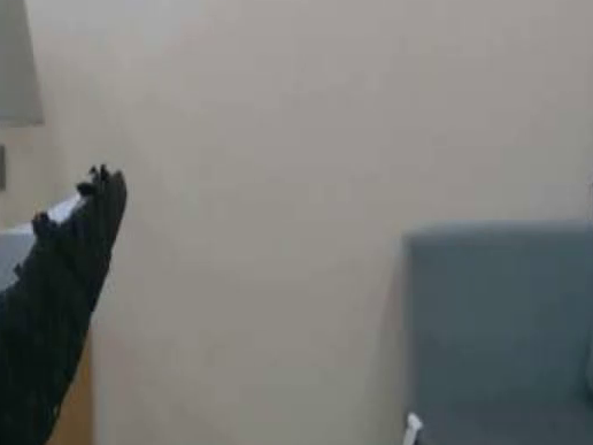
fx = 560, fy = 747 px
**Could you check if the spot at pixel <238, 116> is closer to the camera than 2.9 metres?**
Yes.

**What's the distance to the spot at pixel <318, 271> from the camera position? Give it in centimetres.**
The depth is 146.8 centimetres.

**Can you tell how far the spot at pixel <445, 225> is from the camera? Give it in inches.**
It's roughly 55.1 inches from the lens.

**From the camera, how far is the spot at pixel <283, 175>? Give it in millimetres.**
It's about 1461 millimetres away.

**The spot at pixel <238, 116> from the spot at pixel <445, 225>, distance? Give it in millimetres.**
571 millimetres or so.

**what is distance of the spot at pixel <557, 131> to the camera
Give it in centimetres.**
Maybe 143.5 centimetres.

